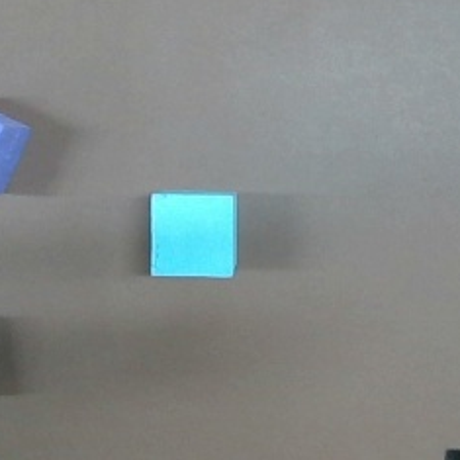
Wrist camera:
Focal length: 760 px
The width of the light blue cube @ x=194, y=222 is 6.0 centimeters.
